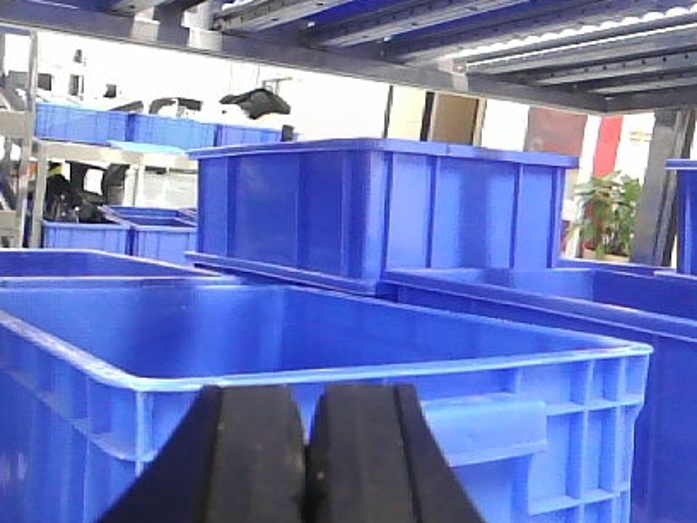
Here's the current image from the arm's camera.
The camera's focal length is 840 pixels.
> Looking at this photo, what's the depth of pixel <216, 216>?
47.2 in
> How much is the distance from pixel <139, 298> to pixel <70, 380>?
14.9 in
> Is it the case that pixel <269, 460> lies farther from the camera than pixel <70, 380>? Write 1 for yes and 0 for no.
0
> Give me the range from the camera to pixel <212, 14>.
46.2 in
